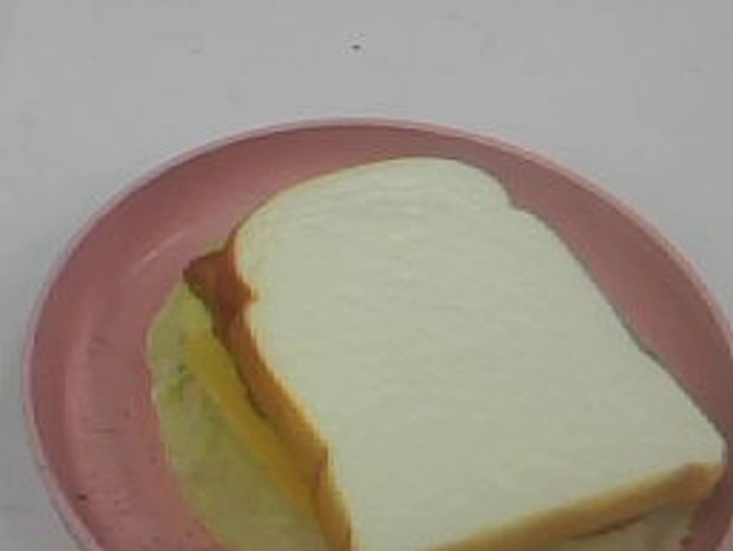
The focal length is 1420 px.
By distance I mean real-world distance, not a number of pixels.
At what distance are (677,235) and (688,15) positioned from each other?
12.5 centimetres

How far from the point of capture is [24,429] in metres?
0.422

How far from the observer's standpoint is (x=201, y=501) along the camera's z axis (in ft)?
1.293

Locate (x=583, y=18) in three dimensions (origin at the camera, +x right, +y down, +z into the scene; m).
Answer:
(0.084, -0.101, 0.583)

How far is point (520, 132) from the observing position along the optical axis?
0.533 meters

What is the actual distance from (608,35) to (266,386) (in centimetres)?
25.7

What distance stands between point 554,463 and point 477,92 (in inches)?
8.24

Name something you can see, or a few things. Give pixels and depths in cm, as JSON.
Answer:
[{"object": "pink plate", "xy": [106, 455], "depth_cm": 41.2}]

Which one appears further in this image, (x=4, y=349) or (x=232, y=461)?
(x=4, y=349)

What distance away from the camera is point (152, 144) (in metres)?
0.512

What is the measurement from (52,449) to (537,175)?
18.2cm

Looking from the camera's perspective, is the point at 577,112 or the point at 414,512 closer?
the point at 414,512

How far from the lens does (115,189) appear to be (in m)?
0.495

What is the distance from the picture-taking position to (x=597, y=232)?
46.8 cm

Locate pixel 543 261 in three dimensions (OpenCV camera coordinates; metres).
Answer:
(0.050, -0.004, 0.420)

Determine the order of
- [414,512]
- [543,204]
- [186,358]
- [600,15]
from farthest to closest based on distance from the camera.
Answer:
1. [600,15]
2. [543,204]
3. [186,358]
4. [414,512]

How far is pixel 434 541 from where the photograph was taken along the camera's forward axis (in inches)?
13.97

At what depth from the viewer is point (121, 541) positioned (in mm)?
393
